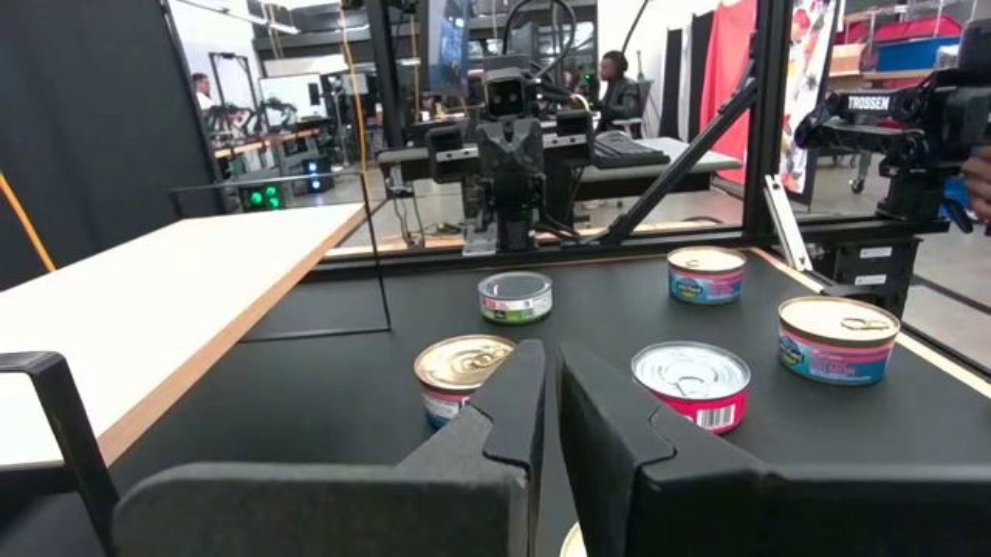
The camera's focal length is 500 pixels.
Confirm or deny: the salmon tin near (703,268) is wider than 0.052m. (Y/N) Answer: Y
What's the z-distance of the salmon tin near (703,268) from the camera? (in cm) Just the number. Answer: 58.5
